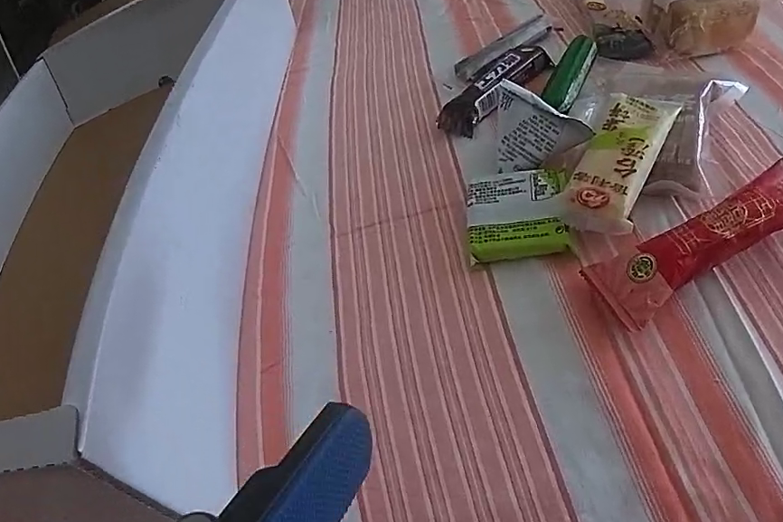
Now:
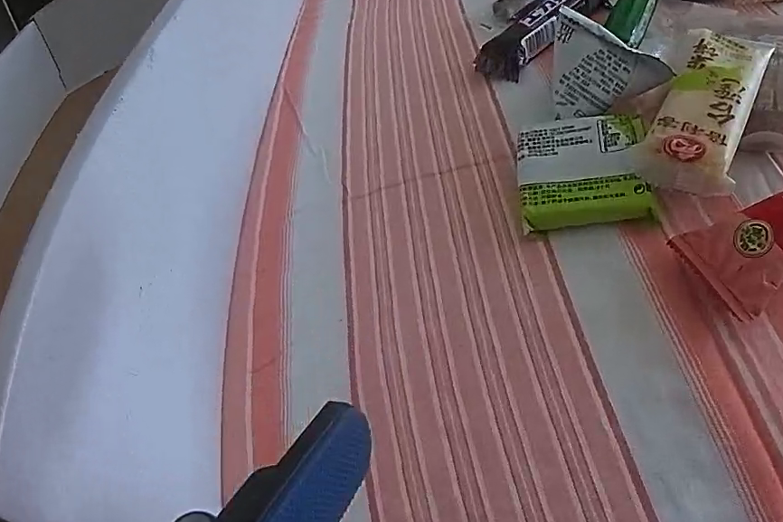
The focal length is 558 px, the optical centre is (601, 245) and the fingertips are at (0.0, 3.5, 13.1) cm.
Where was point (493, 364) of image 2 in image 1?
[446, 365]
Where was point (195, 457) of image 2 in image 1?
[222, 434]
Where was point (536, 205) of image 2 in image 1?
[481, 243]
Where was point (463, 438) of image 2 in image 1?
[422, 420]
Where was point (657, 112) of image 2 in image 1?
[575, 168]
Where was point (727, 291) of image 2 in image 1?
[622, 309]
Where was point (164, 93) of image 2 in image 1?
[189, 147]
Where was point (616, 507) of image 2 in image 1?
[533, 471]
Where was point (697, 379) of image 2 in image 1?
[598, 377]
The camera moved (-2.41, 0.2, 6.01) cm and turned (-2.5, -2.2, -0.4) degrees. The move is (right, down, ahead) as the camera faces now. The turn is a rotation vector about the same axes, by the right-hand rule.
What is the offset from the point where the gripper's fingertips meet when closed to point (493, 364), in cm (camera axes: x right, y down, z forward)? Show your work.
Same point in image 1: (446, 365)
Lens distortion: too large to triangulate
Depth ≈ 18.2 cm
Right of the camera = (x − centre x) × depth / focal length = (493 − 601) × 18.2 / 558 = -3.5 cm
Down from the camera = (y − centre y) × depth / focal length = (364 − 245) × 18.2 / 558 = 3.9 cm
From the fingertips = (right, down, depth) − fingertips = (-3.5, 3.9, 18.2) − (0.0, 3.5, 13.1) = (-3.5, 0.4, 5.1) cm
Between the fingers? no
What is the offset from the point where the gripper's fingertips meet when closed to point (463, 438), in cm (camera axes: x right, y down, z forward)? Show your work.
Same point in image 1: (422, 420)
Lens distortion: noticeable, but triangulation still works here
With the camera's turn undone = (422, 420) rotated by (2.5, 2.2, 0.4) degrees = (446, 391)
Shift in y = 391 − 438 = -47 px
Pixels from centre = 391 − 245 = 146 px
Depth = (focal length × move down − pixels from centre × move ahead) / shift = (558 × 0.2 − 146 × 6.01) / (-47) = (111.6 − 877.46) / (-47) = -765.86 / (-47) = 16.3 cm
Right of the camera ≈ -4.3 cm
Down from the camera ≈ 6.0 cm
From the fingertips = (right, down, depth) − fingertips = (-4.3, 6.0, 16.3) − (0.0, 3.5, 13.1) = (-4.3, 2.5, 3.2) cm
Between the fingers? no
